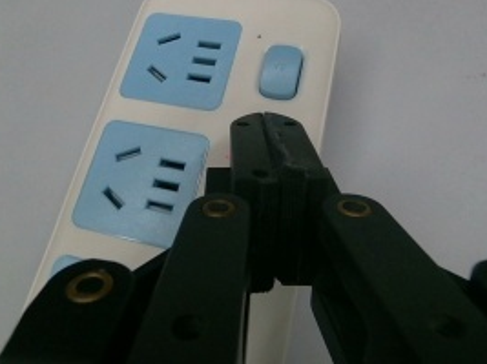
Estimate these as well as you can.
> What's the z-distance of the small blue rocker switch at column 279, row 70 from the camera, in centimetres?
The distance from the camera to the small blue rocker switch at column 279, row 70 is 12.4 centimetres.
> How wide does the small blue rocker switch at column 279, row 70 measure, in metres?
The true width of the small blue rocker switch at column 279, row 70 is 0.012 metres.
